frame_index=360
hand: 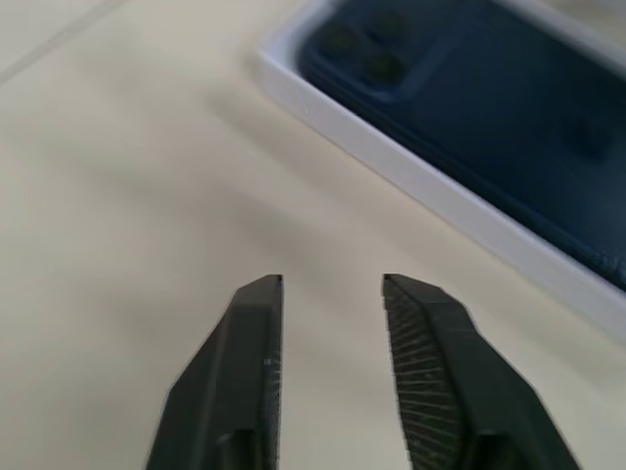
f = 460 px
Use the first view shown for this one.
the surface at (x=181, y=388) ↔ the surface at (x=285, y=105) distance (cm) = 12
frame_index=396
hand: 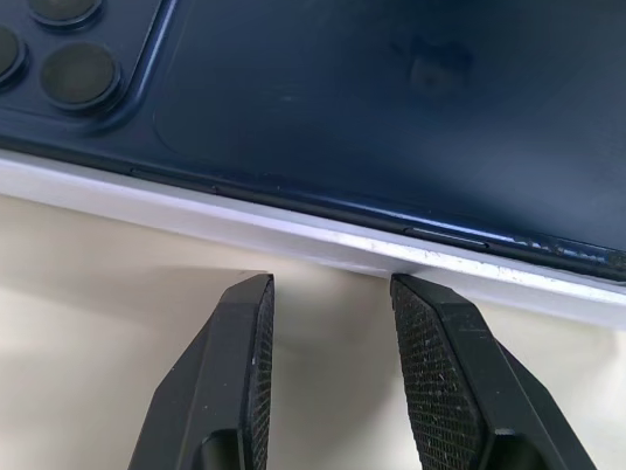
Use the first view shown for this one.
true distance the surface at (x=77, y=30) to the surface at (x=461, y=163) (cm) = 15
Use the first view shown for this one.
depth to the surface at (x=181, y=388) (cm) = 6
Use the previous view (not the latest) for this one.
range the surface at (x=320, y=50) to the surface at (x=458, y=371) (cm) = 12
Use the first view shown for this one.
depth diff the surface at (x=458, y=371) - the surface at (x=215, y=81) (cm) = -11
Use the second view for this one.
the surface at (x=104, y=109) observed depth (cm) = 8
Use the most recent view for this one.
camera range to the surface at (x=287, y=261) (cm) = 10
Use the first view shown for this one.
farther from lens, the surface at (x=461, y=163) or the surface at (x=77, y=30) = surface at (x=77, y=30)
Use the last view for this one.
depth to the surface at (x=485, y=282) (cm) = 9
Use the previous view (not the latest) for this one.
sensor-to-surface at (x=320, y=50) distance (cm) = 16
